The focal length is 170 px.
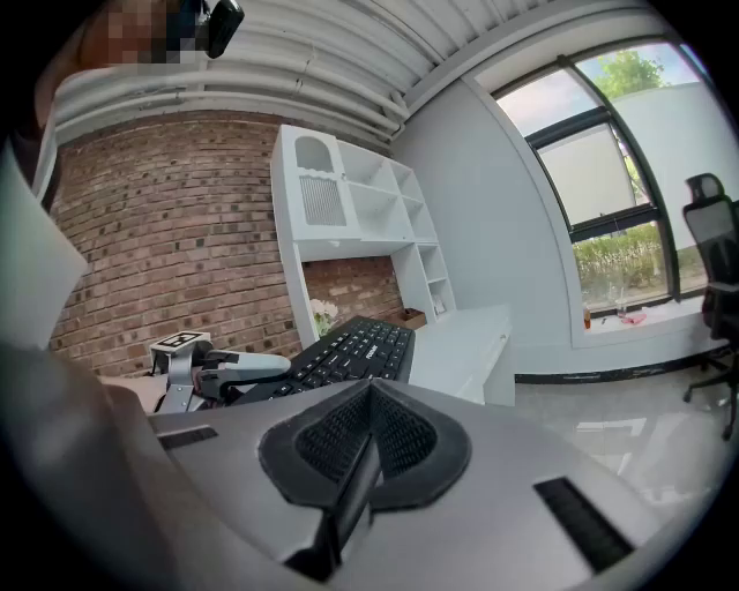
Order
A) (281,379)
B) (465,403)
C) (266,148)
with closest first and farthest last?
1. (465,403)
2. (281,379)
3. (266,148)

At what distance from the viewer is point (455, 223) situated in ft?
4.43

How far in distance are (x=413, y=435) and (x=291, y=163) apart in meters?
0.92

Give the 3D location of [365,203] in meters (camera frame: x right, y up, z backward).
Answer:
(-0.035, 0.578, -1.049)

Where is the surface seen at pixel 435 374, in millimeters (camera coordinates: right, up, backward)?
(215, -269, -526)

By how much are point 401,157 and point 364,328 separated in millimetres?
1985

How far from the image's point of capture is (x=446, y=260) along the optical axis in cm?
148.1

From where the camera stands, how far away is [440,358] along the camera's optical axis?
62.3cm

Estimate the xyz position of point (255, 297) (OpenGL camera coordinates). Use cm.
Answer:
(-55.3, -1.9, -74.8)

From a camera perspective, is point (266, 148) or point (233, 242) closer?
point (233, 242)

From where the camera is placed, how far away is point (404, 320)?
3.459 ft

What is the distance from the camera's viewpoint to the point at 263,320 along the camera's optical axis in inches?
29.72

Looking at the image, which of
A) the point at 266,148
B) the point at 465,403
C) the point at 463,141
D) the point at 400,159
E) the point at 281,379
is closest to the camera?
the point at 465,403

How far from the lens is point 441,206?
140.3cm

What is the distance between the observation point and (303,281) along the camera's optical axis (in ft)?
1.94

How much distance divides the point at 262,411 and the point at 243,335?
83.6cm

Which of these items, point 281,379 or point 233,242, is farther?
point 233,242

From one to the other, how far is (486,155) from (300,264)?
1.59 m

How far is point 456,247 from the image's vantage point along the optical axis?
1386 mm

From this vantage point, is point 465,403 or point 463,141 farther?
point 463,141

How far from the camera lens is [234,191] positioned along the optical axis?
730mm

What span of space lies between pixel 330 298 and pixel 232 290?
1.671 ft

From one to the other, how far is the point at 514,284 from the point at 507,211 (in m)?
0.55
